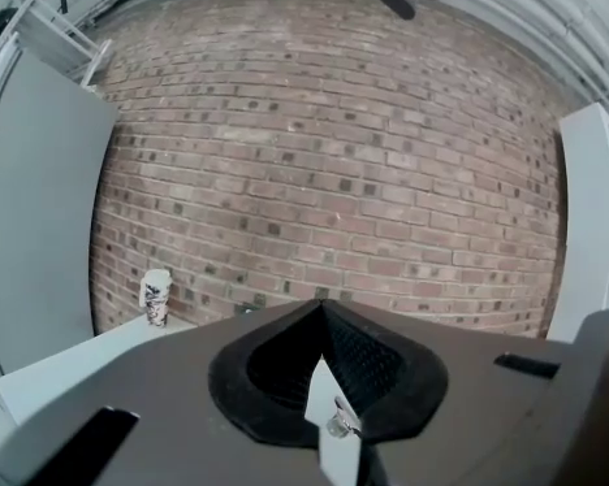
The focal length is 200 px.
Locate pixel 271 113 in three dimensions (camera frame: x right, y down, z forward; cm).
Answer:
(-11.6, -42.4, 55.8)

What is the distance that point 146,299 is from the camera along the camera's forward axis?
0.541 m

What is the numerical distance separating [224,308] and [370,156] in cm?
68.8

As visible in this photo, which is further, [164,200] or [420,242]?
[164,200]

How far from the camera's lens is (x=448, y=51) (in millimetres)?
464

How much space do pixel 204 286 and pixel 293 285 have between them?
302mm

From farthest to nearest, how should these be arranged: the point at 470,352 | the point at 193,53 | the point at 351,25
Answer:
the point at 193,53, the point at 351,25, the point at 470,352

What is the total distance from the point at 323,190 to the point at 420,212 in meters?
0.322

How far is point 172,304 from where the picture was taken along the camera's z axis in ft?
2.161

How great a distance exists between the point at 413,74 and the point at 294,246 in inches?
30.23

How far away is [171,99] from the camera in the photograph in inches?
22.64

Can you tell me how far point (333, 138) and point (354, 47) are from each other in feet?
1.373

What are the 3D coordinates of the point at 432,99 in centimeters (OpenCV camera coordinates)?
(46.9, -50.7, 50.7)

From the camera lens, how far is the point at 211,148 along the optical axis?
1.921 ft

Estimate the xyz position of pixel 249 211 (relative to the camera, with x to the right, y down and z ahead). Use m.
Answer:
(-0.174, -0.097, 0.598)

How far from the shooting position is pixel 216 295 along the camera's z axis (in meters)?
0.638

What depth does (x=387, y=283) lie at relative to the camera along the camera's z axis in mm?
593

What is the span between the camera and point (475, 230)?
551 millimetres

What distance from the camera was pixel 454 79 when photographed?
48.4 centimetres

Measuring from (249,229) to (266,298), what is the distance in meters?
0.224

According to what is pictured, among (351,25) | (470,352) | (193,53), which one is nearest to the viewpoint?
(470,352)

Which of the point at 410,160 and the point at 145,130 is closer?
the point at 410,160

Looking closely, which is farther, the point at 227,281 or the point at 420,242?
the point at 227,281
